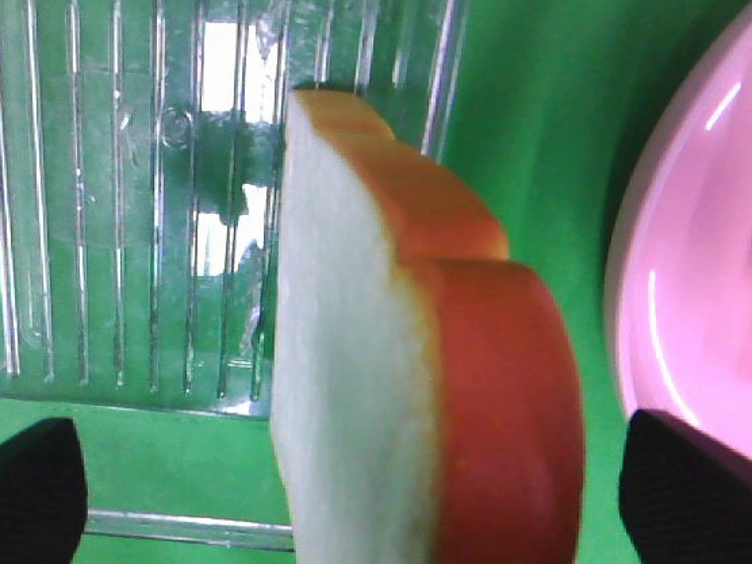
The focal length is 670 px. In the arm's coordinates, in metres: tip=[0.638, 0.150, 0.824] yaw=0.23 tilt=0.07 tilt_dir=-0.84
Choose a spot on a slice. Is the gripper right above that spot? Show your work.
Slice: pixel (383, 436)
Spot straight below the gripper: (352, 460)
Offset right in the picture ≈ 0.002 m
Offset up in the picture ≈ 0.023 m
Picture right, in the arm's axes = (cos(yaw), sin(yaw)) = (cos(0.23), sin(0.23)) = (0.974, 0.228)
Picture up, in the arm's axes = (-sin(yaw), cos(yaw)) = (-0.228, 0.974)
Move = offset right * picture right + offset up * picture up = 0.002 * (0.974, 0.228) + 0.023 * (-0.228, 0.974) = (-0.003, 0.023) m
Target = tip + move = (0.638, 0.150) + (-0.003, 0.023) = (0.635, 0.173) m
Distance to move = sqrt((-0.003)^2 + 0.023^2) = 0.023 m
Lined up (within 0.02 m)? 0.023 >= 0.02, so no
